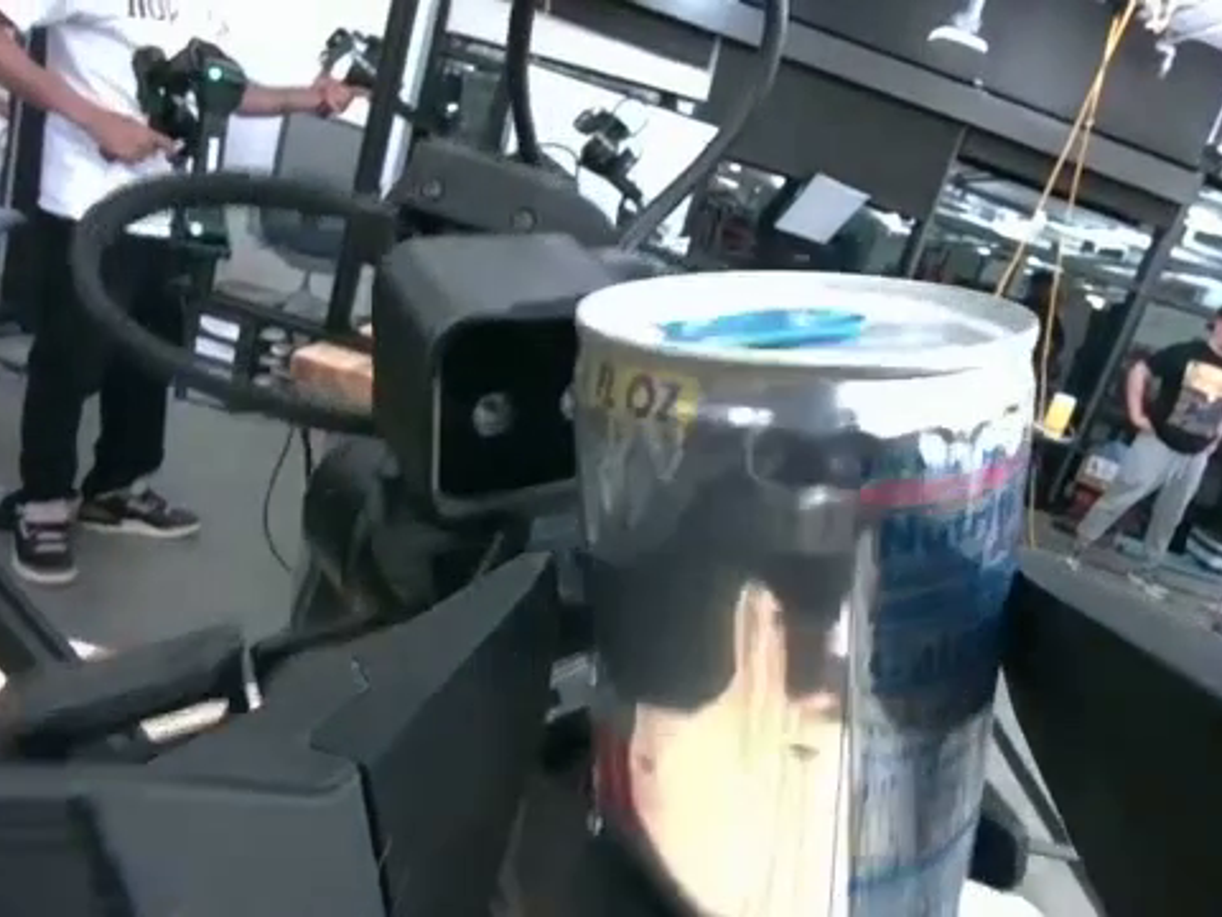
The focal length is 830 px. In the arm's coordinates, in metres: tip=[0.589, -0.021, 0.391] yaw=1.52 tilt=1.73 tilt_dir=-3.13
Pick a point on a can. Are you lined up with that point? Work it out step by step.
Can: pixel (805, 403)
Spot straight below the gripper: (790, 589)
Gap right in the picture ≈ -0.010 m
Gap up in the picture ≈ -0.032 m, after correcting for the viewing angle (in raw pixels, the point is above the landing spot)
Picture right, in the arm's axes = (cos(yaw), sin(yaw)) = (cos(1.52), sin(1.52)) = (0.051, 0.999)
Picture up, in the arm's axes = (-sin(yaw), cos(yaw)) = (-0.999, 0.051)
Move = gap right × picture right + gap up × picture up = -0.010 × (0.051, 0.999) + (-0.032) × (-0.999, 0.051) = (0.031, -0.012) m
New position = tip + move = (0.589, -0.021) + (0.031, -0.012) = (0.620, -0.033) m
Length of the move = √(0.031² + (-0.012)²) = 0.033 m
Lined up (within 0.02 m)? 0.033 ≥ 0.02, so no
